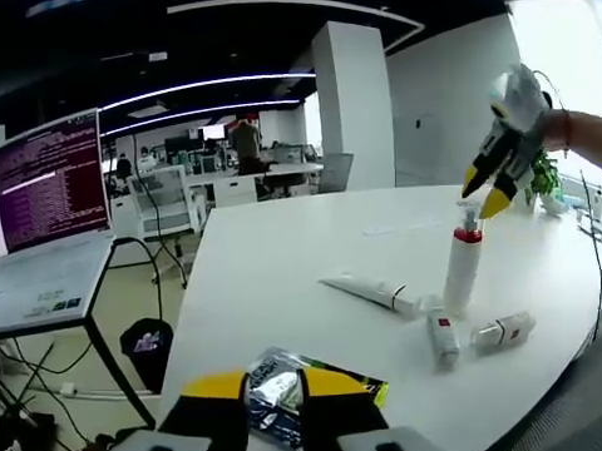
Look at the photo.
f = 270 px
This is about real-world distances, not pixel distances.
The point at (x=184, y=194) and the point at (x=250, y=177): distance? Tell me briefly.
approx 0.79 m
The point at (x=203, y=208) and the point at (x=183, y=114): distance? Tell me briefly.
approx 3.98 m
The point at (x=355, y=58) and the point at (x=205, y=285): distance? Tell me briefly.
approx 3.28 m
Give me the range from the camera to the point at (x=355, y=58). Tell me briefly.
Close to 2.76 m.
What's the range from the camera to the point at (x=205, y=285)? Answer in a sentence.
It's 0.49 m away.
Please report the distance between the lens and the point at (x=183, y=114). Tell me briefly.
4.96 m, roughly.
camera to the point at (x=250, y=177) distance pls
Tell me briefly.
Roughly 2.48 m.
Answer this for the image: the point at (x=203, y=208) closer to the camera than the point at (x=184, y=194)? Write 1 for yes and 0 for no.
0
